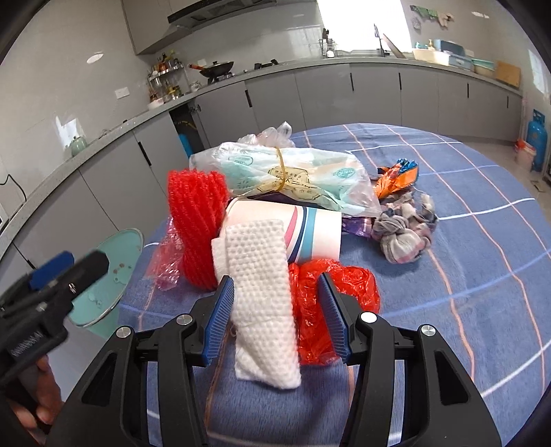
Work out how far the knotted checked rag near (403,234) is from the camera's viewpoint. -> Close to 5.7 in.
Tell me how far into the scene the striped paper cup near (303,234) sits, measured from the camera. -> Estimated at 5.6 in.
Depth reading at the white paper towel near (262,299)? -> Looks like 4.8 in.
